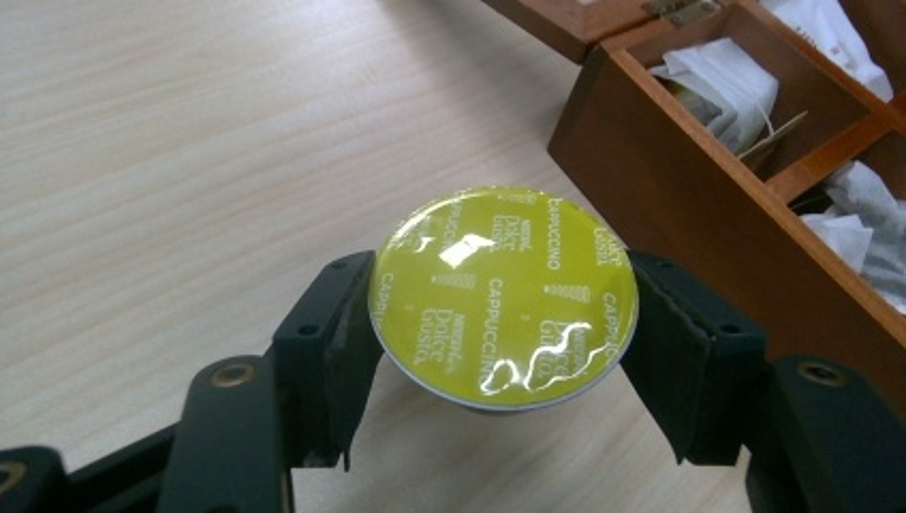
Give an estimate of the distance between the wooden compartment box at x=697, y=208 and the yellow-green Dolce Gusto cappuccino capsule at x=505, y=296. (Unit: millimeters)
80 mm or so.
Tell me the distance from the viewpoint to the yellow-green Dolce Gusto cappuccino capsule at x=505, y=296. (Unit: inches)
Its depth is about 3.4 in.
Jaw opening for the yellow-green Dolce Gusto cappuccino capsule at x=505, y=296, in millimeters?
Roughly 50 mm.
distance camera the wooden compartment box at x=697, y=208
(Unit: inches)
It's roughly 5.3 in from the lens.
